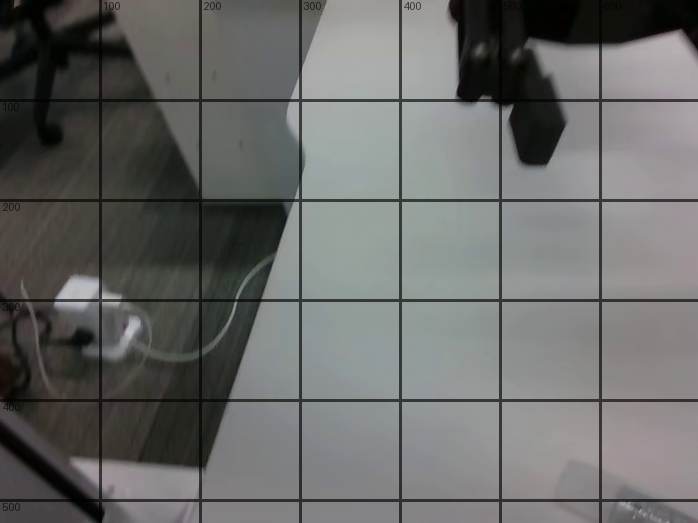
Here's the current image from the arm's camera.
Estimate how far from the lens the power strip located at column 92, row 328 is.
about 3.9 feet
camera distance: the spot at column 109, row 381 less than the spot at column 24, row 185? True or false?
true
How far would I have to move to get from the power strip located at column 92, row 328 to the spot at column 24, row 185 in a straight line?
about 2.3 feet
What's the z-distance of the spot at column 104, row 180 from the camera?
about 5.5 feet
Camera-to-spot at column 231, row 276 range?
about 4.5 feet
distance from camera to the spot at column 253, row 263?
about 4.5 feet
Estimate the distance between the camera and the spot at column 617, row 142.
about 1.2 feet
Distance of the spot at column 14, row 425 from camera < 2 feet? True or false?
true
